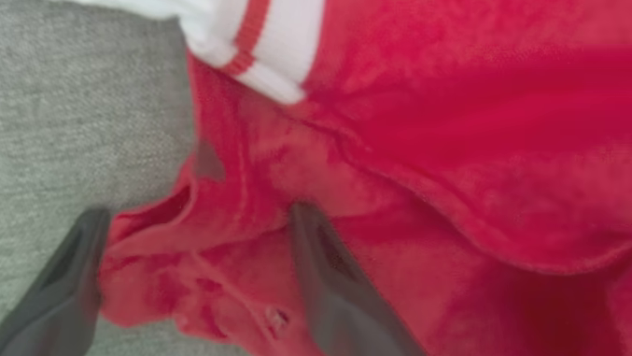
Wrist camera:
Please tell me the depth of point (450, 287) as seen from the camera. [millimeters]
111 mm
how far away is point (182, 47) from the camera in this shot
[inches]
3.5 in
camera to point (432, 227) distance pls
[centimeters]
11.0 cm
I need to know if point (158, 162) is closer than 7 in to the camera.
yes
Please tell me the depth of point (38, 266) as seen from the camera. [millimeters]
85 mm
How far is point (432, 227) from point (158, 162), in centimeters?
6.3 cm
